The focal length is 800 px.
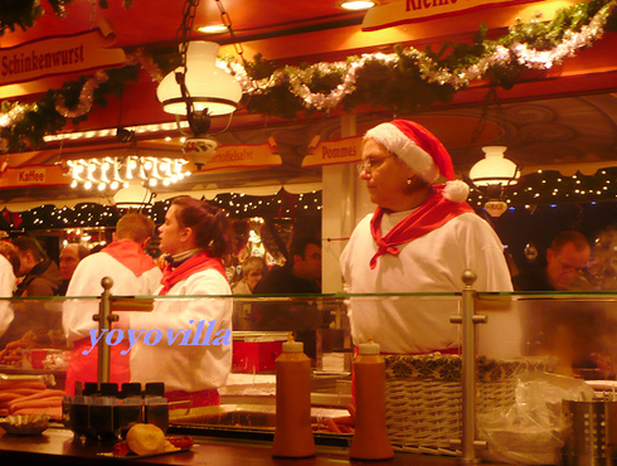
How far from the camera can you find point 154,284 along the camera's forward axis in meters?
3.91

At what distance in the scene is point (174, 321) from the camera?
2203 millimetres

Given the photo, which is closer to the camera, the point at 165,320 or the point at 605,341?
the point at 605,341

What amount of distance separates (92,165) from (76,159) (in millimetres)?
398

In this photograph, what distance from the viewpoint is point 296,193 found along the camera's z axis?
750 centimetres

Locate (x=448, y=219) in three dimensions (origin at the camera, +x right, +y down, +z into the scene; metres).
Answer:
(0.46, -0.04, 2.64)

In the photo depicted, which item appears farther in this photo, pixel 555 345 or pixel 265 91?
pixel 265 91

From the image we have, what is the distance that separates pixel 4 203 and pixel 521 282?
21.1ft

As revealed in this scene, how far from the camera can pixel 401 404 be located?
6.03 feet

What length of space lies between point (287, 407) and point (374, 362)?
217mm

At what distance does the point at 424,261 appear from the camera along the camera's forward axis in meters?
2.62

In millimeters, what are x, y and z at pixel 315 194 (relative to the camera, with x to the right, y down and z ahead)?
(63, -353, 7388)

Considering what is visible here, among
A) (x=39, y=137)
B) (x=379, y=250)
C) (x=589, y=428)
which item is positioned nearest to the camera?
(x=589, y=428)

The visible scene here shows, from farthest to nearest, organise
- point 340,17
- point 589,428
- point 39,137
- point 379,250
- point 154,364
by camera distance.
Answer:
point 39,137 > point 340,17 > point 379,250 > point 154,364 > point 589,428

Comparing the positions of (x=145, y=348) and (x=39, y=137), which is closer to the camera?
(x=145, y=348)

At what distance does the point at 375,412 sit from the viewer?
1.74 m

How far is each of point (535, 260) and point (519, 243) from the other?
18cm

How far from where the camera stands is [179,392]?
2.19 m

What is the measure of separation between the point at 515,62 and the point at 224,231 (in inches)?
112

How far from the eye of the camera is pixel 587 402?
1656mm

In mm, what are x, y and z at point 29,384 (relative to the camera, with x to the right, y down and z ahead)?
(-842, 458, 2412)

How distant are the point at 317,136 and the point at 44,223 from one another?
4.09 metres

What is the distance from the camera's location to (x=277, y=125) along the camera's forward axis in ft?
24.1
